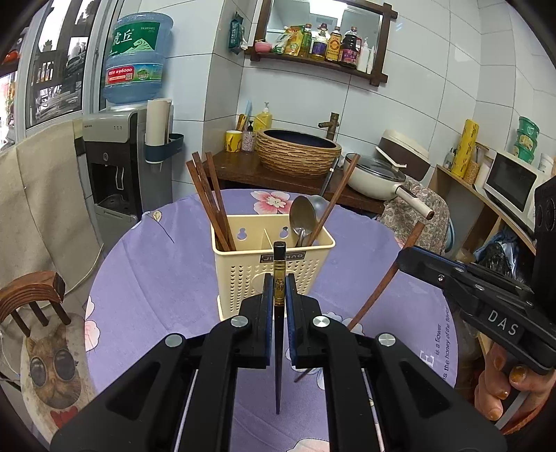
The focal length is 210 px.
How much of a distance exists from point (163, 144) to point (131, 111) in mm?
183

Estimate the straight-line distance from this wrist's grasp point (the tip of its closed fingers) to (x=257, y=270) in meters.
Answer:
0.109

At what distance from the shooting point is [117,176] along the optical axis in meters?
0.657

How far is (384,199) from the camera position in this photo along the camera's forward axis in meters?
0.797

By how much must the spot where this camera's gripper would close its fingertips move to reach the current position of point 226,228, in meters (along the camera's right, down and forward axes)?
(-0.062, -0.031, 0.124)

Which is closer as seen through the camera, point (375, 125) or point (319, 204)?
point (319, 204)

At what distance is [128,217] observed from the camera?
720mm

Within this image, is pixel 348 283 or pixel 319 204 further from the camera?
pixel 348 283

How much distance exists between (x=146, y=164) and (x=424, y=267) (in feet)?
2.867

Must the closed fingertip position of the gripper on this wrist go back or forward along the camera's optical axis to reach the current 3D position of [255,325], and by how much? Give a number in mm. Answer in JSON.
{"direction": "back", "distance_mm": 50}

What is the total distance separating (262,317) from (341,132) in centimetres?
120.4

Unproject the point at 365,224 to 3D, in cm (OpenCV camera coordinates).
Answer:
(26.2, -0.2, 60.4)

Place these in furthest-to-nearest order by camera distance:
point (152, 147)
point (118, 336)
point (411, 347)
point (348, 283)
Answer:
point (152, 147), point (348, 283), point (411, 347), point (118, 336)

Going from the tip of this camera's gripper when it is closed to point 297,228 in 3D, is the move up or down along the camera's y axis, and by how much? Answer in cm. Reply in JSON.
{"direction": "up", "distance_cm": 2.9}

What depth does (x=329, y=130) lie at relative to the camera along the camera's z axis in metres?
1.012

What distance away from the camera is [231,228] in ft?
0.893

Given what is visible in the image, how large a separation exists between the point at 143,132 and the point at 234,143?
20.03 inches

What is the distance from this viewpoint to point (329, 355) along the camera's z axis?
61mm

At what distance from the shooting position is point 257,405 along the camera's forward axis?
0.196 metres

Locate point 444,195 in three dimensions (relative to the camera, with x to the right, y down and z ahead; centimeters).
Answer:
(112.0, -19.9, 111.1)

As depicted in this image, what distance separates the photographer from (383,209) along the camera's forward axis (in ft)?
2.633

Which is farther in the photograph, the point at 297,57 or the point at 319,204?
the point at 297,57

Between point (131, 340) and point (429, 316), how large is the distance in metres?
0.542

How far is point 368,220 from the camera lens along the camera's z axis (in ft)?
2.059

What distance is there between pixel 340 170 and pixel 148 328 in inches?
41.80

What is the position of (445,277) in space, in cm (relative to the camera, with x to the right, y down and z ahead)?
(10.4, 3.3, 10.0)

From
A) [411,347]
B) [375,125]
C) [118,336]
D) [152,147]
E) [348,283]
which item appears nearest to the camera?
[118,336]
